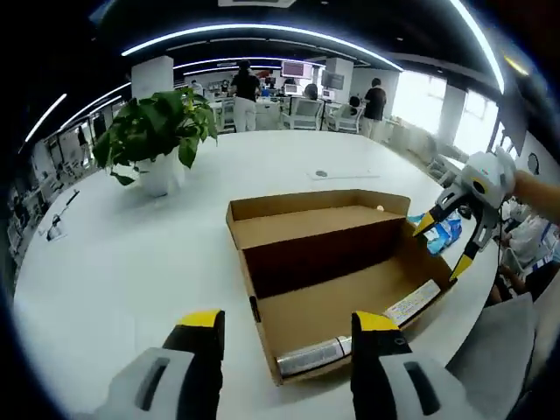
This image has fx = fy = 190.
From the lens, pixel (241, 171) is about 21.4 inches away.
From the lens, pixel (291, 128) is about 97.1 inches away.
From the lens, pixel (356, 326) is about 3.7 inches away.
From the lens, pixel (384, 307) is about 9.8 inches away.
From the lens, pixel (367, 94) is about 96.6 inches away.
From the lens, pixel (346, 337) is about 7.7 inches away.
